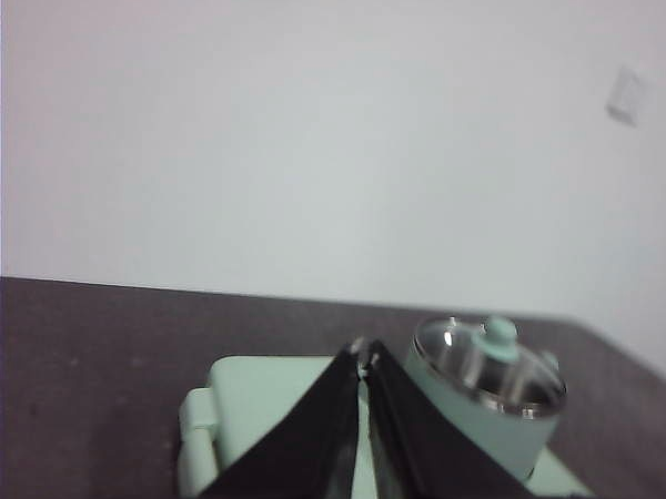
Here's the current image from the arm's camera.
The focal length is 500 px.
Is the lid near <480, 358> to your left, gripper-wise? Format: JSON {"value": false}
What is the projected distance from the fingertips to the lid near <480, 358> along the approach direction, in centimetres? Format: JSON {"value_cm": 32.3}
